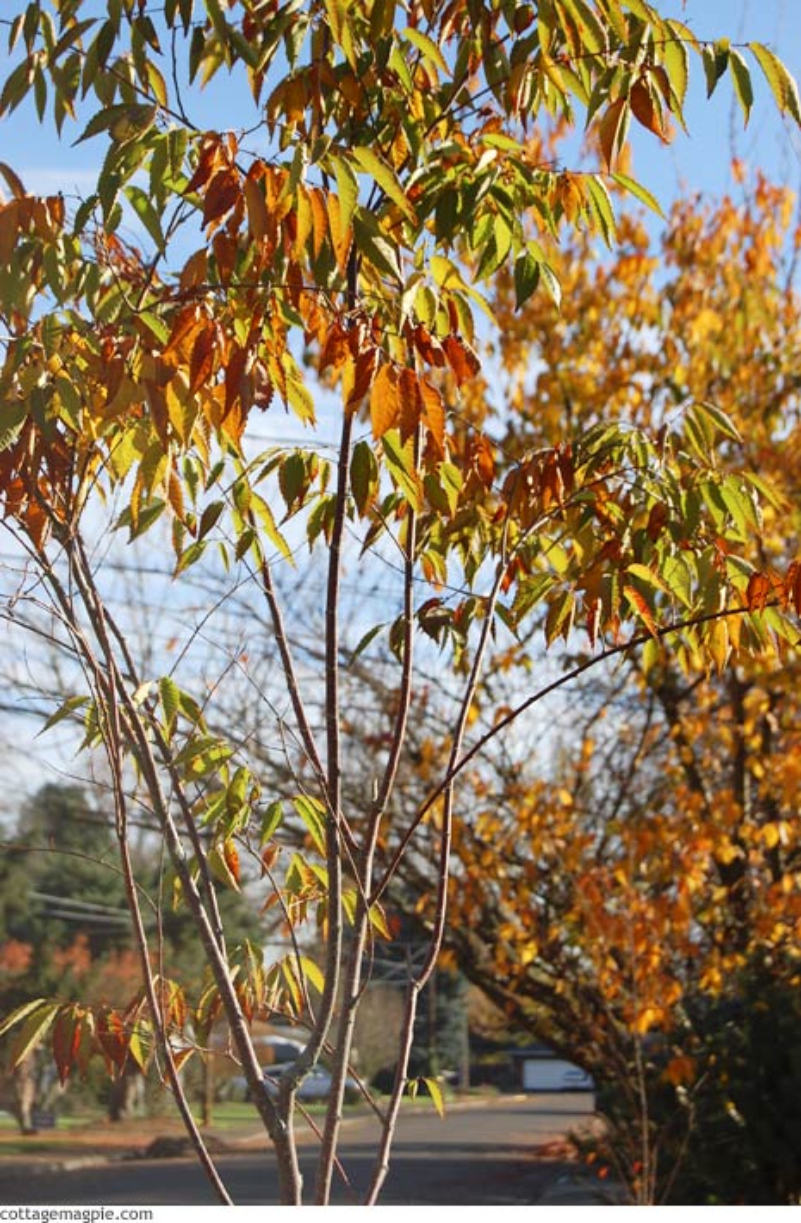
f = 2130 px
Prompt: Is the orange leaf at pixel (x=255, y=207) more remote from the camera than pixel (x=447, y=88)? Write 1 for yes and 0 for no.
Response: 0

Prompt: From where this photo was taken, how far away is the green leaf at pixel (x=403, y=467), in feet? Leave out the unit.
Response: 6.9

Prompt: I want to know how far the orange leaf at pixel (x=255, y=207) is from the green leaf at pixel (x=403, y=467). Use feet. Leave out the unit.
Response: 1.0

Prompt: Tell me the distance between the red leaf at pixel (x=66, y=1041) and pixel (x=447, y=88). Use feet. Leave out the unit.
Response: 3.6

